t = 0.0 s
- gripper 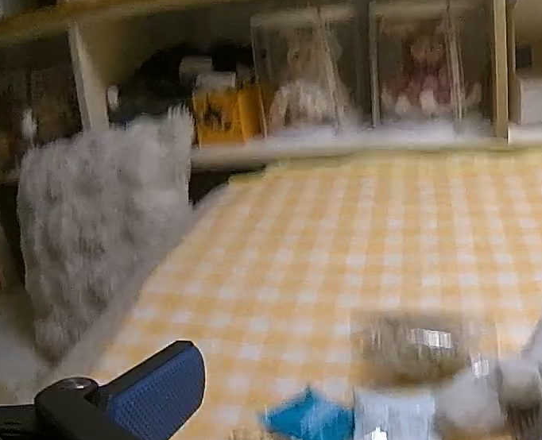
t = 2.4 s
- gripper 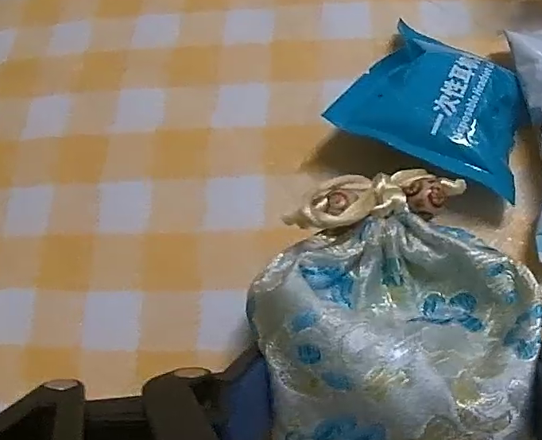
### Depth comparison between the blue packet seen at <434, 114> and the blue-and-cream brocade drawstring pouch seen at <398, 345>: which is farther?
The blue packet

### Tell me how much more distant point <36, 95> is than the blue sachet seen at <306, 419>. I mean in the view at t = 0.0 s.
31.6 in

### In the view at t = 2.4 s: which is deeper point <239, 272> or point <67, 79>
Point <67, 79>

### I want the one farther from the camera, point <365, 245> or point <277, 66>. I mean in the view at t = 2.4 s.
Point <277, 66>

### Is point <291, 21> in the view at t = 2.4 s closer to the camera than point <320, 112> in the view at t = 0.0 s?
Yes

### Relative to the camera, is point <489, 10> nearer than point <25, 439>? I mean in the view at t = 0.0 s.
No

